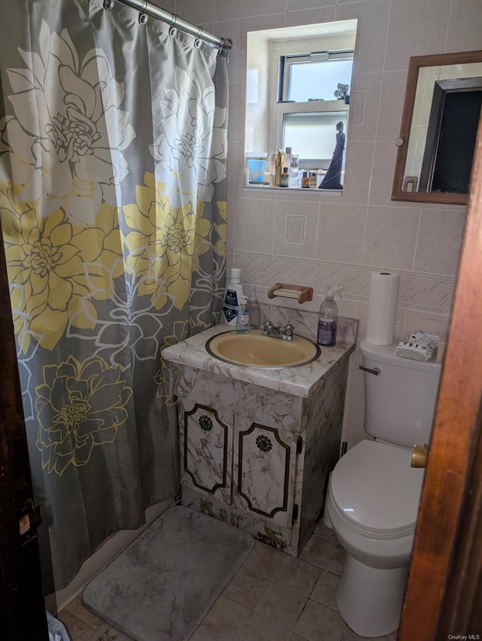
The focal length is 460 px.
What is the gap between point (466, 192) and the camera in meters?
1.62

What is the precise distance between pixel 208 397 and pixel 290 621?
0.82m

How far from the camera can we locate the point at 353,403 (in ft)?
6.53

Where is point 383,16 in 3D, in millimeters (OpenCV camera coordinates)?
(498, -1060, 1608)

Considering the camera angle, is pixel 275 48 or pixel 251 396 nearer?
pixel 251 396

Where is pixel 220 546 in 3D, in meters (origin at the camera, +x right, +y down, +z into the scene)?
(-0.08, 0.92, 1.89)

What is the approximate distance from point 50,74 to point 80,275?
555 millimetres

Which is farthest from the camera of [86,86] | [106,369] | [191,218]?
[191,218]

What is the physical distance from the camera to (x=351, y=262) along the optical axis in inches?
73.6

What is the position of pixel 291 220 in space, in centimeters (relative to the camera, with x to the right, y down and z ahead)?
(21, -42, 196)

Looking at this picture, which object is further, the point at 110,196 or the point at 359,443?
the point at 359,443

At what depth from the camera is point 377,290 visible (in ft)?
5.74

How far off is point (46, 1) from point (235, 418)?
4.65 ft

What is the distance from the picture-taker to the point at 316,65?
1972 mm

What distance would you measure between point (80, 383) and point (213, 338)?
0.60 meters

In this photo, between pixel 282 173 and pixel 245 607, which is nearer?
pixel 245 607

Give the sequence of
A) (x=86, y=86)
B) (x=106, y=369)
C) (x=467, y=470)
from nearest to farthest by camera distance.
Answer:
(x=467, y=470)
(x=86, y=86)
(x=106, y=369)

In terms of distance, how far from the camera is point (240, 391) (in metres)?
1.70

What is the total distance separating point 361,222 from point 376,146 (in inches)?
11.0

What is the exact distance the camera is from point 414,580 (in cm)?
49

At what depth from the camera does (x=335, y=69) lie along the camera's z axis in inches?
76.3

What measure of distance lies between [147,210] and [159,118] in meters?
0.32

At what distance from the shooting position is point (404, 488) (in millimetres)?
1531
